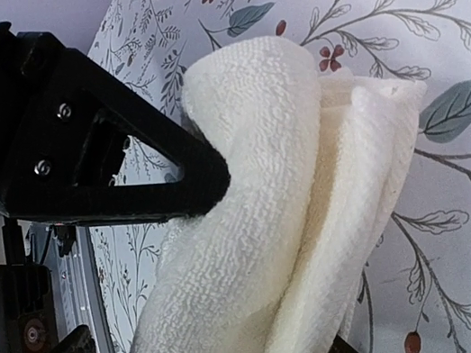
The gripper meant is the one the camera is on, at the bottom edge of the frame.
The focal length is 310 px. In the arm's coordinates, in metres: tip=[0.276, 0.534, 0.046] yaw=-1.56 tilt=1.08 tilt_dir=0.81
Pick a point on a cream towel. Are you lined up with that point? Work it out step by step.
Cream towel: pixel (284, 213)
Where the gripper would land if lowered straight down: (199, 340)
Gap right in the image ≈ 0.034 m
Gap up in the image ≈ 0.040 m
Image right, in the arm's axes = (cos(yaw), sin(yaw)) = (cos(-1.56), sin(-1.56)) = (0.011, -1.000)
Image up, in the arm's axes = (-sin(yaw), cos(yaw)) = (1.000, 0.011)
Move = gap right × image right + gap up × image up = 0.034 × (0.011, -1.000) + 0.040 × (1.000, 0.011) = (0.040, -0.034) m
New position = tip + move = (0.276, 0.534) + (0.040, -0.034) = (0.316, 0.500) m
Distance to move = √(0.040² + (-0.034)²) = 0.052 m
Lined up (within 0.02 m)? 0.052 ≥ 0.02, so no
